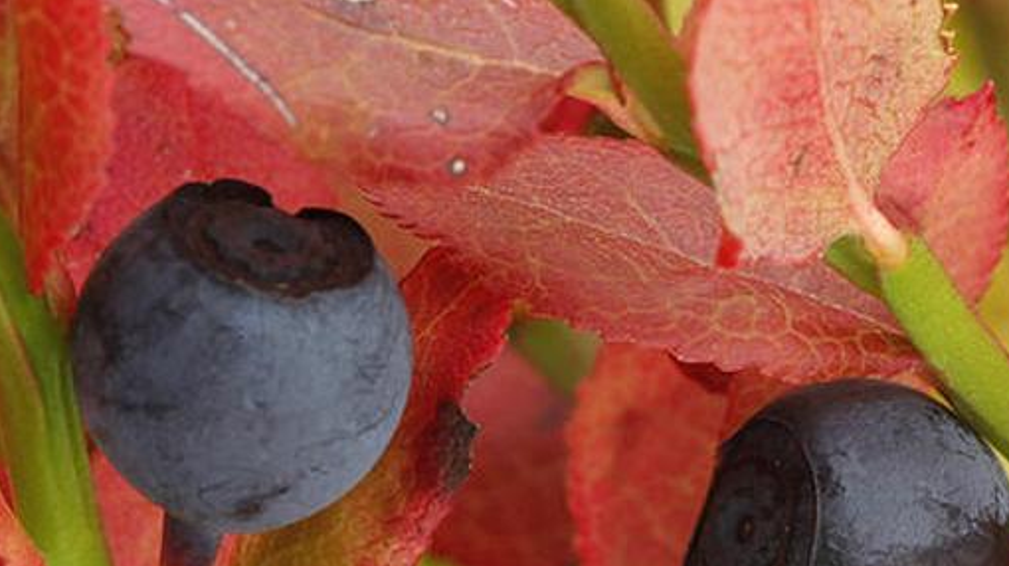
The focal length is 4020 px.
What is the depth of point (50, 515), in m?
0.08
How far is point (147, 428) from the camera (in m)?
0.08
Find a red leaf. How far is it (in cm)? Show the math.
Position in the image: (647, 264)
Edge pixels: (374, 187), (911, 365)
Size in pixels = √((911 − 374)² + (365 − 187)²) = 566 px
Actual size ≈ 1.2 cm
Depth = focal length × actual size ÷ size in pixels = 4020 × 1.2 ÷ 566 = 8.5 cm
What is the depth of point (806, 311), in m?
0.09
